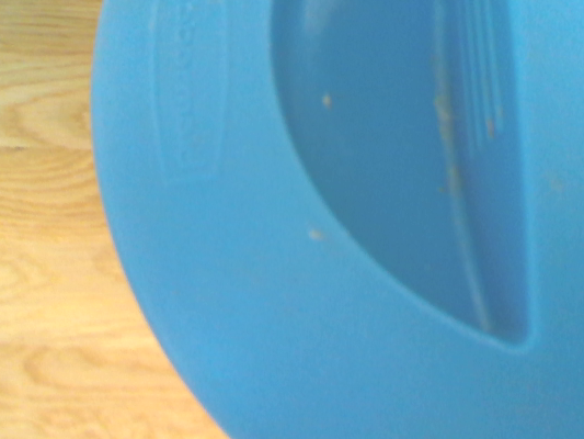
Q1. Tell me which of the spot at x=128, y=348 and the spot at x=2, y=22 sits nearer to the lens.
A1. spot at x=128, y=348

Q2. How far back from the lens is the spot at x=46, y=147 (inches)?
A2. 13.4

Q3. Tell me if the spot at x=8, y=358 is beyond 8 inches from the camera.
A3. Yes

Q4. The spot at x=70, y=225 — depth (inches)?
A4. 12.9

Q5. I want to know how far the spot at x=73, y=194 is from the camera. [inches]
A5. 13.1

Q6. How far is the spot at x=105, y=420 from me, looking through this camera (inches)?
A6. 11.9

